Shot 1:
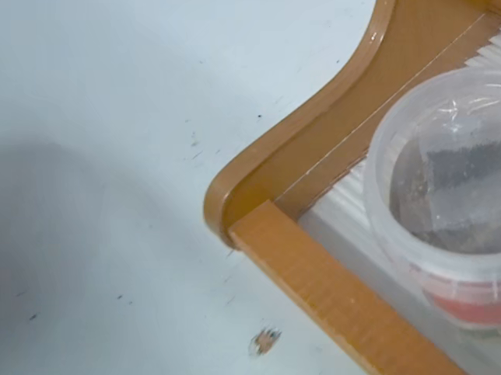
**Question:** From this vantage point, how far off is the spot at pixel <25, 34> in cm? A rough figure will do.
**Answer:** 41 centimetres

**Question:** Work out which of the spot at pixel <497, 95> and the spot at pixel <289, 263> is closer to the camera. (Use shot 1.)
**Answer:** the spot at pixel <497, 95>

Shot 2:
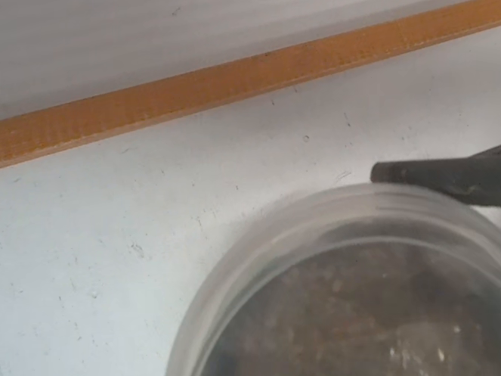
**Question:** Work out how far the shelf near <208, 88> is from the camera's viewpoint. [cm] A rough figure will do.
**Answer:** 29 centimetres

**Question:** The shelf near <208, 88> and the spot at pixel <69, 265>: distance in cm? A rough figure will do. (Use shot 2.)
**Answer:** 12 centimetres

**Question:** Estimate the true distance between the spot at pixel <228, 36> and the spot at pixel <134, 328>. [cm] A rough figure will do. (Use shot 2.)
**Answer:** 16 centimetres

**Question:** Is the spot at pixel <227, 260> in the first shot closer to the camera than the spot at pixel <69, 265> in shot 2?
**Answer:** yes

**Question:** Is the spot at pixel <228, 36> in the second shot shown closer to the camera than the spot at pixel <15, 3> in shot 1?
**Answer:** yes

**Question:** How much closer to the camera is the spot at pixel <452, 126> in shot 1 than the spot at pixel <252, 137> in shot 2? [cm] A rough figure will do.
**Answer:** 17 centimetres

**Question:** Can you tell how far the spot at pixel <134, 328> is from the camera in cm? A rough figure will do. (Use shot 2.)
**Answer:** 31 centimetres

